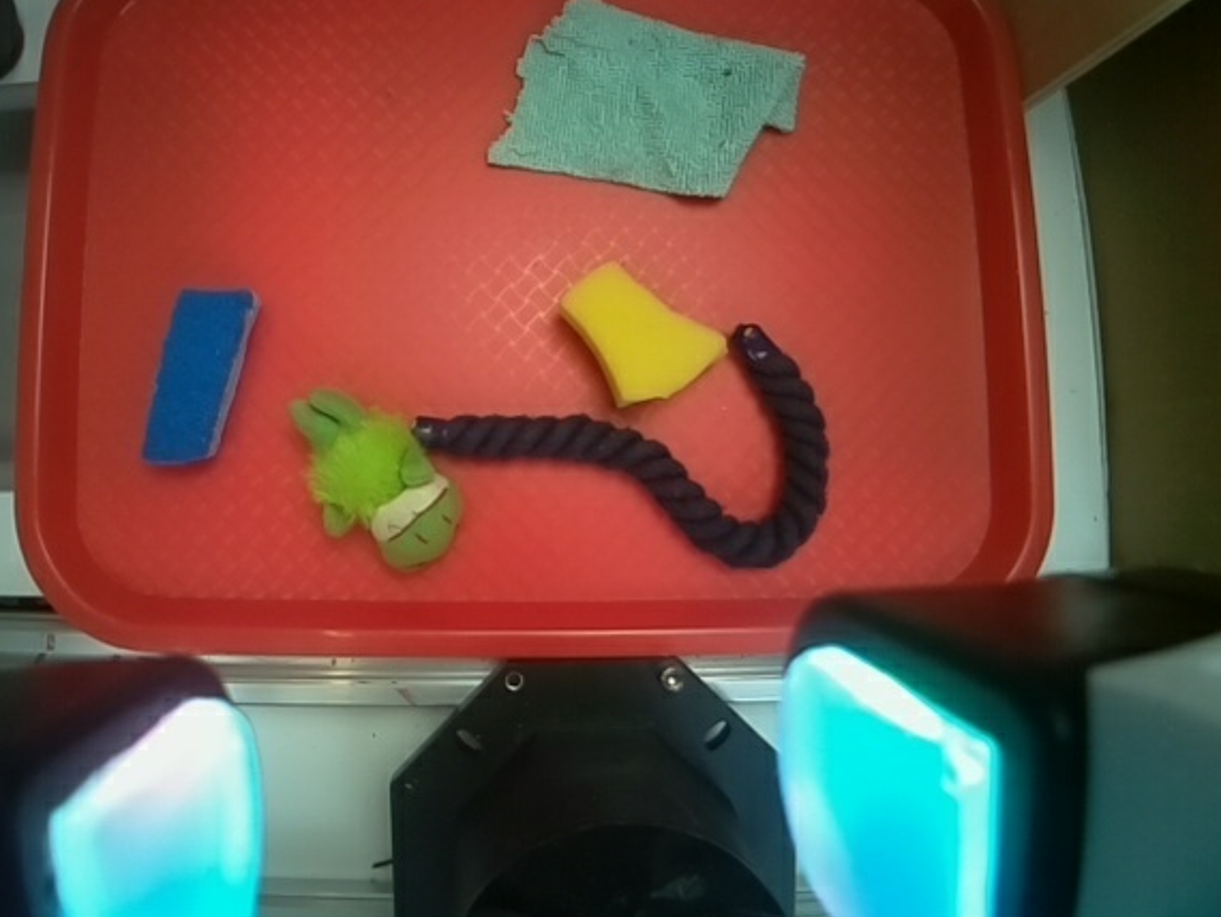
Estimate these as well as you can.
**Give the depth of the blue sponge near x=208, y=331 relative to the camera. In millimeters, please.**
273mm

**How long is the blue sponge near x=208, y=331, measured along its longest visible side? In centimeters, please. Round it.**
7cm

